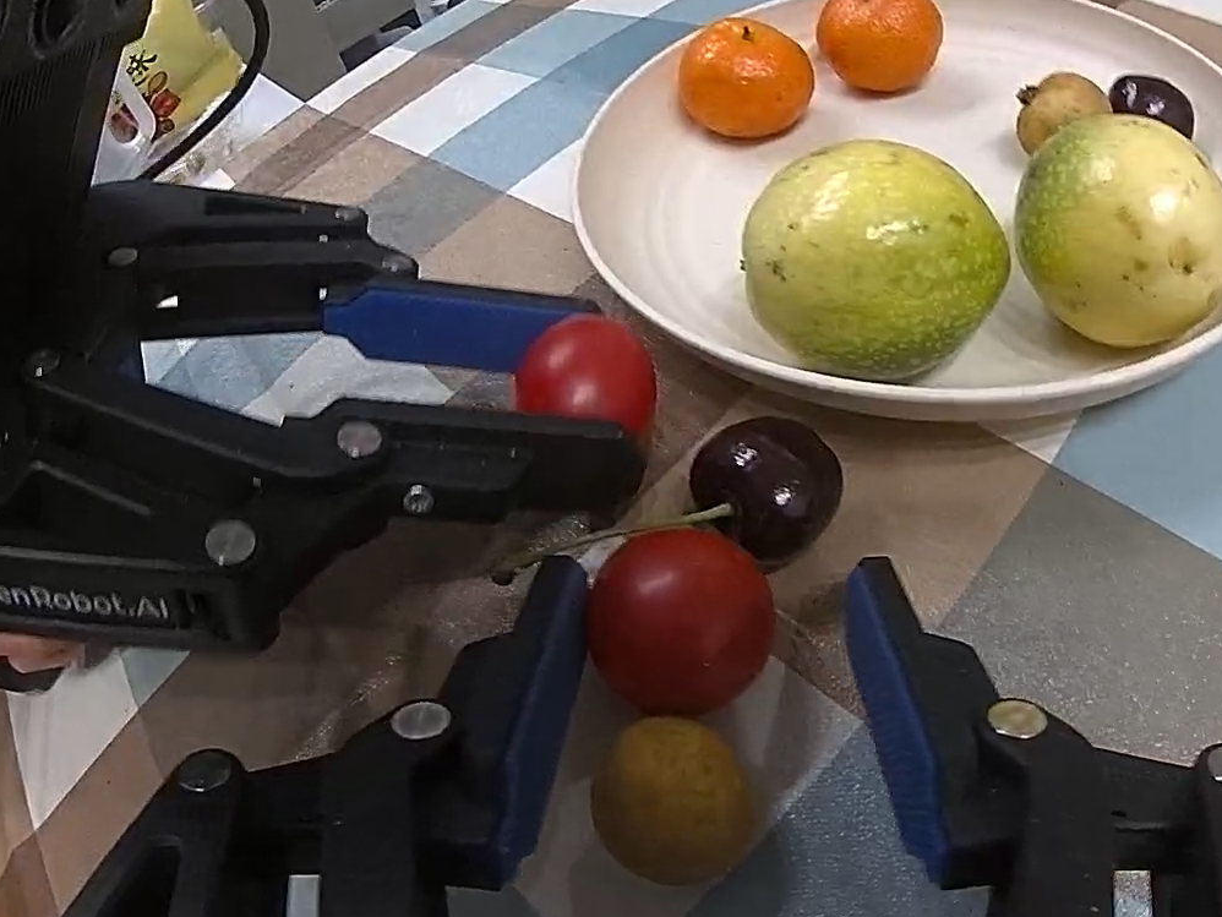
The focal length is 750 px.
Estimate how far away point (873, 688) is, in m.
0.09
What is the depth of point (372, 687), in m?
0.15
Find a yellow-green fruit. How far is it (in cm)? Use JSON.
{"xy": [669, 793], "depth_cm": 10.6}
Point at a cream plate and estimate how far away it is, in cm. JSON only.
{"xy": [663, 197], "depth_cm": 23.0}
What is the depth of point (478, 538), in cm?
17.2
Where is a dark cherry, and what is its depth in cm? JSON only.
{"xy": [772, 468], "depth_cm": 14.4}
